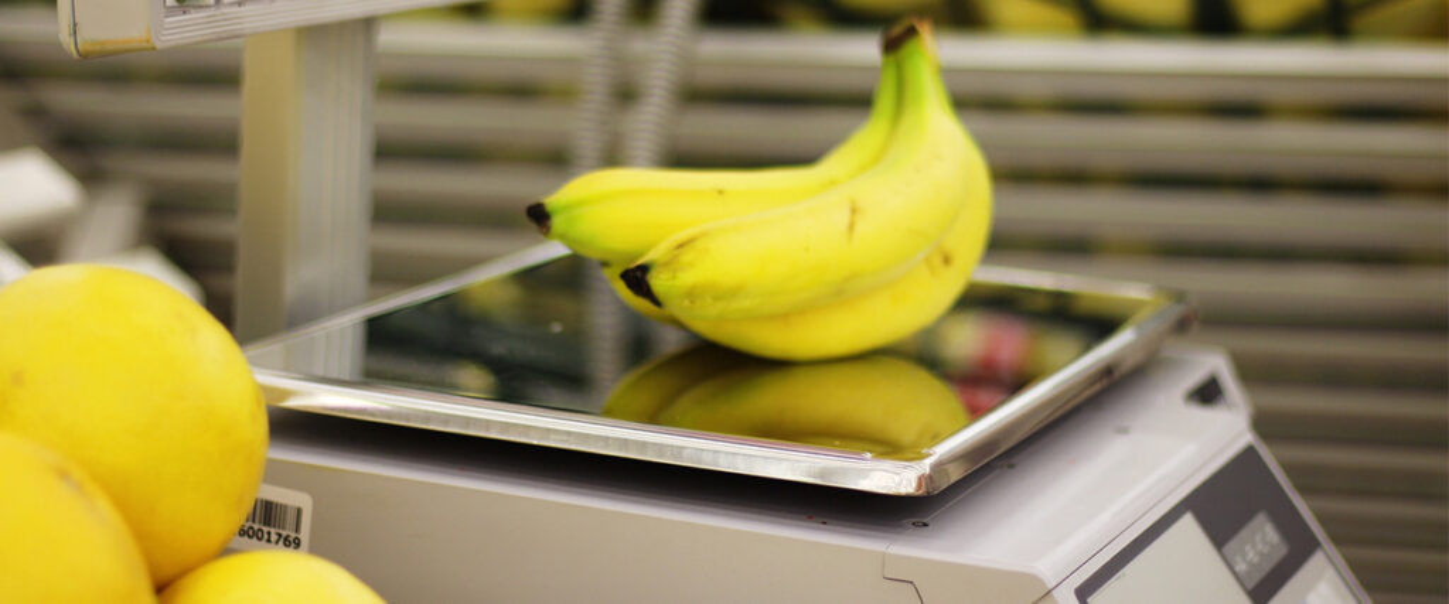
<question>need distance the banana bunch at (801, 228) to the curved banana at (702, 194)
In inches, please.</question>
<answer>2.7 inches or so.</answer>
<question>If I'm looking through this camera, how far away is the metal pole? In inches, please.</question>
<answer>33.9 inches, roughly.</answer>
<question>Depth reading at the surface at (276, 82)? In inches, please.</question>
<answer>About 33.3 inches from the camera.</answer>
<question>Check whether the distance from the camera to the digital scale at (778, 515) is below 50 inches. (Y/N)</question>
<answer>Y</answer>
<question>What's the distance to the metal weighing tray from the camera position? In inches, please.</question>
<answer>Maybe 34.5 inches.</answer>
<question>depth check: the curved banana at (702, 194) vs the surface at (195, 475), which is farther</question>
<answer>My answer is the curved banana at (702, 194).</answer>
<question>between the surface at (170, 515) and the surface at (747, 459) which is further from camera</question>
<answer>The farther one is the surface at (747, 459).</answer>
